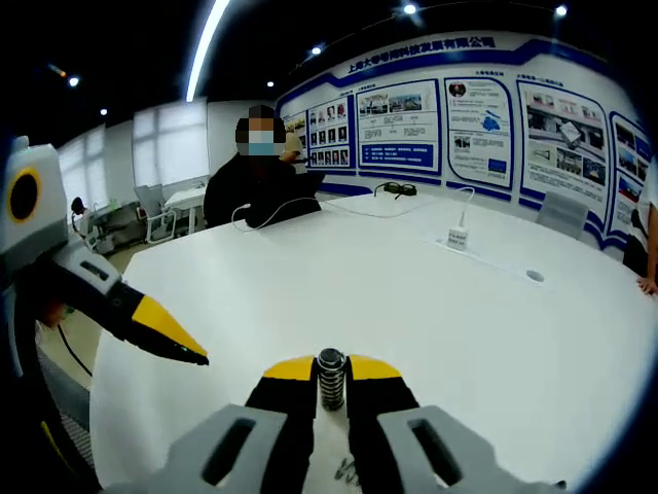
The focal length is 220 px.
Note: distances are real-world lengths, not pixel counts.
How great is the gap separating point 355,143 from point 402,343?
2.94 meters

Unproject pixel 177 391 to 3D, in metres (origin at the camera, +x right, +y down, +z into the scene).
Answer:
(-0.131, 0.115, 0.119)

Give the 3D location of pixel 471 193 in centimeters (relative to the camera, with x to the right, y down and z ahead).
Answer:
(133.1, -58.1, 171.3)

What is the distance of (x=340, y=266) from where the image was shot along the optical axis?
323 millimetres

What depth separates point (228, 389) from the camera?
13.3cm

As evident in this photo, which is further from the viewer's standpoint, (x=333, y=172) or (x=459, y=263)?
(x=333, y=172)

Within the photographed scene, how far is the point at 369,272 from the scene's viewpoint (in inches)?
11.93

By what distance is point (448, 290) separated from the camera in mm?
248

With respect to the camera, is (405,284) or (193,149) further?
(193,149)

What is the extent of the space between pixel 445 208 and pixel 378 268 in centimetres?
54.1

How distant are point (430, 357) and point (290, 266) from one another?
0.780ft

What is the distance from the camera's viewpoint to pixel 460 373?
0.451 ft

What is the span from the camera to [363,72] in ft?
6.71

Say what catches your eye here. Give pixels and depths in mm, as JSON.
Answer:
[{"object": "white table", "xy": [410, 287], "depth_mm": 263}, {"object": "dark coil spring", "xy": [331, 378], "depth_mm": 104}]

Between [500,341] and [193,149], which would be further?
[193,149]

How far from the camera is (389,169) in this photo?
2.40 metres

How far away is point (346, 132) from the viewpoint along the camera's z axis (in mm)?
2671

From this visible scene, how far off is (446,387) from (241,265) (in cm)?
32.9
